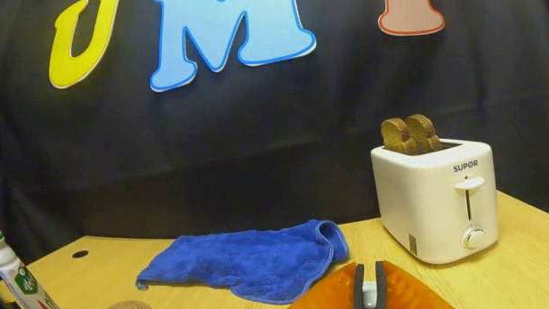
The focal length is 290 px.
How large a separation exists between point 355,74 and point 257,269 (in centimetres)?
42.3

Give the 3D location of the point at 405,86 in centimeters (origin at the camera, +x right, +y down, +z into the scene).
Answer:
(25.6, -15.5, 50.6)

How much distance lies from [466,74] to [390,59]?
0.611 feet

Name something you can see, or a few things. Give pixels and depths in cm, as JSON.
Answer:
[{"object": "crumpled blue terry-cloth towel", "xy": [248, 259], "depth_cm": 40.5}, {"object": "white two-slot plastic toaster", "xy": [437, 199], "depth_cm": 27.2}]

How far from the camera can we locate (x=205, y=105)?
0.536 m

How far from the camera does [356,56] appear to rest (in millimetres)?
501

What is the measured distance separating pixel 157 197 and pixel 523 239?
0.678 m

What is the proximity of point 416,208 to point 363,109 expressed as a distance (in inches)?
11.07

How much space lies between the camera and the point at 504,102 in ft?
1.479

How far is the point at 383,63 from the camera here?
0.502m

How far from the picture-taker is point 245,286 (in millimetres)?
355

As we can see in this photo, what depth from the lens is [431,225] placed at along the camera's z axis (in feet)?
0.918

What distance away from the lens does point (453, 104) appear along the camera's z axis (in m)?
0.501

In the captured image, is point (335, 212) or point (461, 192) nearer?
point (461, 192)

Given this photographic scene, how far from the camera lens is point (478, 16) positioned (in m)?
0.451

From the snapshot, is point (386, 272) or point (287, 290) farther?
point (287, 290)

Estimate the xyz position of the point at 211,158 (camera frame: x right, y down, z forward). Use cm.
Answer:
(-12.6, 1.1, 55.4)
